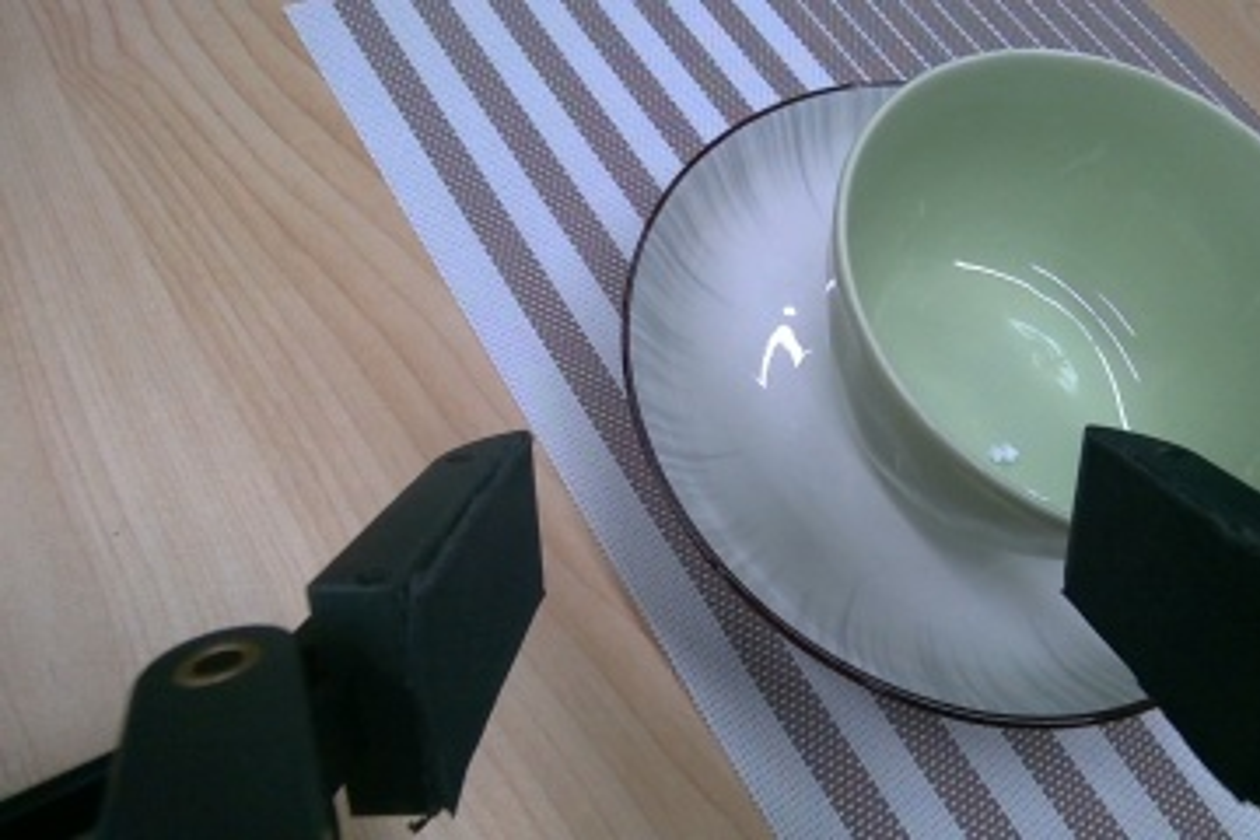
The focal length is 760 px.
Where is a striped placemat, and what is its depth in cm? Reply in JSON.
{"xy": [533, 110], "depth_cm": 24.3}
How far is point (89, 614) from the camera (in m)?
0.168
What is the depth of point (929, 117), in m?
0.184
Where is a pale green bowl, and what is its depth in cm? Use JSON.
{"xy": [1100, 267], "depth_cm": 21.5}
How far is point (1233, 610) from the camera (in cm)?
7.0
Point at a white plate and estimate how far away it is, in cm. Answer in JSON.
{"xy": [904, 593], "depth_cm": 19.0}
